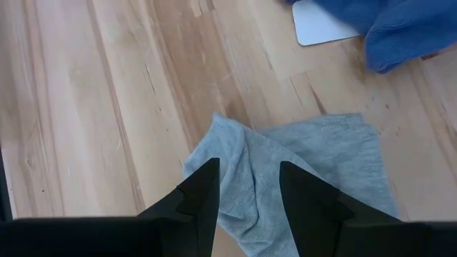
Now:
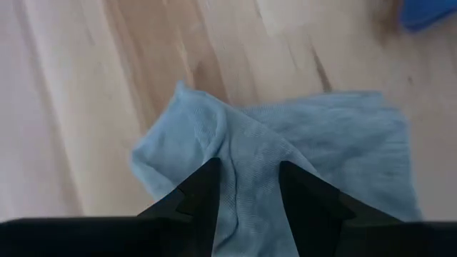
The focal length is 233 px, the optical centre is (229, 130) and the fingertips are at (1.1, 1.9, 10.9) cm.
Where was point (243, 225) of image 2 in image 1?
[263, 218]
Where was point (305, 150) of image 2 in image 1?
[307, 158]
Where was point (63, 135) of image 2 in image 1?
[134, 155]
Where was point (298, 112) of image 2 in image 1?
[301, 130]
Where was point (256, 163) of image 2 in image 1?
[269, 169]
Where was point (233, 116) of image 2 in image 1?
[252, 135]
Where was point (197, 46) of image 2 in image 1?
[228, 90]
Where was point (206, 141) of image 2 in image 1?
[229, 154]
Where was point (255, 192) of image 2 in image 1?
[270, 192]
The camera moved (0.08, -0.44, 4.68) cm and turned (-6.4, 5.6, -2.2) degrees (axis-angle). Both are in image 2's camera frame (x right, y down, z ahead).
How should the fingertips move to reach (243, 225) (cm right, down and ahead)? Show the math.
Match in image 1: (263, 218)
Lens distortion: small
Without the rotation = (263, 218) rotated by (6.4, -5.6, 2.2) degrees = (236, 189)
Disparity in y = 189 - 225 = -36 px
Pixels from centre = 189 - 130 = 59 px
Depth = (focal length * move down - pixels from centre * move ahead) / disparity = (233 * (-0.44) - 59 * 4.68) / (-36) = (-102.52 - 276.12) / (-36) = -378.64 / (-36) = 10.5 cm
Right of the camera = (x - centre x) * depth / focal length = (243 - 229) * 10.5 / 233 = 0.6 cm
Down from the camera = (y - centre y) * depth / focal length = (225 - 130) * 10.5 / 233 = 4.3 cm
Offset = (right, down, depth) - fingertips = (0.6, 4.3, 10.5) - (1.1, 1.9, 10.9) = (-0.5, 2.4, -0.4) cm
Is that point where the fingertips would close? no
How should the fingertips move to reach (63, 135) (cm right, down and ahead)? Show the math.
Match in image 1: (134, 155)
Lens distortion: small
Without the rotation = (134, 155) rotated by (6.4, -5.6, 2.2) degrees = (106, 125)
Disparity in x = 106 - 63 = 43 px
Pixels from centre = 106 - 229 = -123 px
Depth = (focal length * move right - pixels from centre * move ahead) / disparity = (233 * 0.08 - (-123) * 4.68) / 43 = (18.64 - (-575.64)) / 43 = 594.28 / 43 = 13.8 cm
Right of the camera ≈ -10.0 cm
Down from the camera ≈ 0.3 cm
Offset = (right, down, depth) - fingertips = (-10.0, 0.3, 13.8) - (1.1, 1.9, 10.9) = (-11.1, -1.6, 2.9) cm
Is that point where the fingertips would close? no
